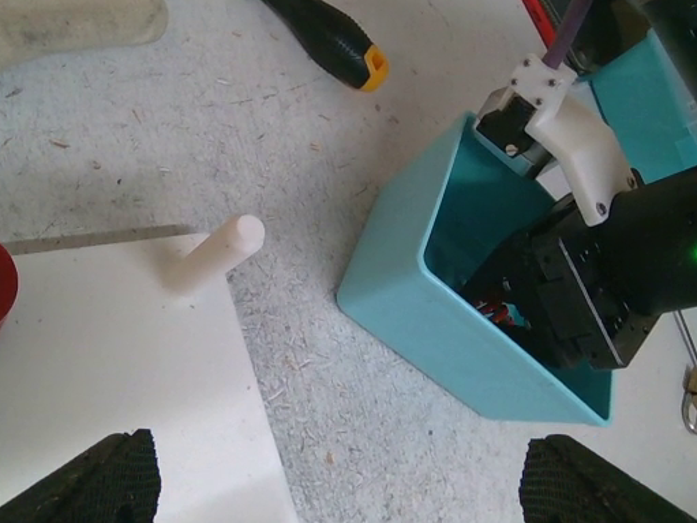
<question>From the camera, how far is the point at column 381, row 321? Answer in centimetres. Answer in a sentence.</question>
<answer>Relative to the camera, the point at column 381, row 321 sits at a depth of 27 cm.</answer>
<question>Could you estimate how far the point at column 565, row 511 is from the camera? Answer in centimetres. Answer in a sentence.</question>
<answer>Looking through the camera, the point at column 565, row 511 is about 8 cm away.</answer>
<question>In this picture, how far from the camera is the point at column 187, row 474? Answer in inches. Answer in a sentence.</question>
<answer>The distance from the camera to the point at column 187, row 474 is 8 in.</answer>
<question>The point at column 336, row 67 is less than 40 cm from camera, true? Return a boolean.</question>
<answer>true</answer>
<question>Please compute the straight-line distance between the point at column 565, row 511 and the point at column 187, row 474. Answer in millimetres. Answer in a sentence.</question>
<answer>The Euclidean distance from the point at column 565, row 511 to the point at column 187, row 474 measures 153 mm.</answer>
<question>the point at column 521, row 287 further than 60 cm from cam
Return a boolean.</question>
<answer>false</answer>
